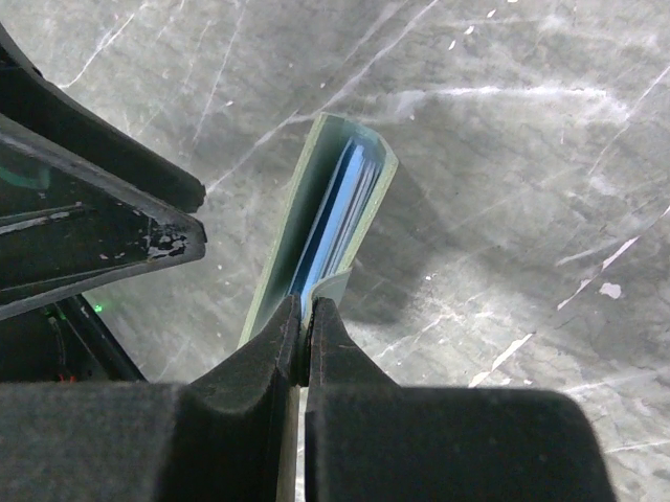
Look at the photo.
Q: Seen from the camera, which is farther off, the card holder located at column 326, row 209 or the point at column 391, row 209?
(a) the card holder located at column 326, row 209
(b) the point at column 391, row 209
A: b
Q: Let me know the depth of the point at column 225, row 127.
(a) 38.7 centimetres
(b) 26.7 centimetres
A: b
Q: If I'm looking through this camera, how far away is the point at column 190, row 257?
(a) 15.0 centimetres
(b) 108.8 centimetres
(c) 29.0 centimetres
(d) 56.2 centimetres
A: a
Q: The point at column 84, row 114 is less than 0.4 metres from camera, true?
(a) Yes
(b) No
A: a
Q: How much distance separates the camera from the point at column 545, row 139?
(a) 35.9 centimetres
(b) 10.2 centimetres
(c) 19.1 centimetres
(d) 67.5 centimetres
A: c
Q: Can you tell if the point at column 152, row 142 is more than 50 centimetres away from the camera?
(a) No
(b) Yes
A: a
